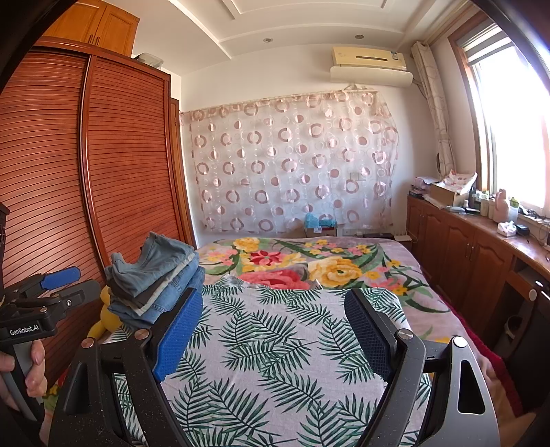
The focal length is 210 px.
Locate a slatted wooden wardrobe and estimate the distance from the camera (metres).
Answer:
(113, 179), 0.823 metres

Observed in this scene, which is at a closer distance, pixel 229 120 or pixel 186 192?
pixel 229 120

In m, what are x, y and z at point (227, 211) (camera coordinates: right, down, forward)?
(-0.526, -0.257, 2.330)

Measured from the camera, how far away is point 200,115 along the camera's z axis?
201.5cm

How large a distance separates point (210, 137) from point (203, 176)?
45.1cm

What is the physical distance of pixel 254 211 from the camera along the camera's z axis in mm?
2277

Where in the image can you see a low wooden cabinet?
(461, 254)

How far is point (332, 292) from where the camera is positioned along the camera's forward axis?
52.7cm

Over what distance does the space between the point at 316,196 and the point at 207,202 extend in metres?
1.21

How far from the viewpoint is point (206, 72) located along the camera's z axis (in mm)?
1854

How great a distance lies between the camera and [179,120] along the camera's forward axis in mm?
1996

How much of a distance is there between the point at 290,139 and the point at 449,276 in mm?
1876

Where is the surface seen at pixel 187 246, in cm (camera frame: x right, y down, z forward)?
(-24.0, 3.1, 55.3)

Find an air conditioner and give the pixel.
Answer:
[370, 67]

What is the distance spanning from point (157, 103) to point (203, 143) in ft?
3.49

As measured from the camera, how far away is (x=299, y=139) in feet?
6.42

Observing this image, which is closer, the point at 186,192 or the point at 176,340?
the point at 176,340

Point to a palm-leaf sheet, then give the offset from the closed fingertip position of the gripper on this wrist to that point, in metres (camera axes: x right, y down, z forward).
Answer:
(275,344), offset (0.000, 0.178, 0.255)

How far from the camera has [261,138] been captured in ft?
6.60

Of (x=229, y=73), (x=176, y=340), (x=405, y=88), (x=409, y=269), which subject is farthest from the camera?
(x=229, y=73)

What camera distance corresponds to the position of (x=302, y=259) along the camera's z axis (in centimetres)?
128.0
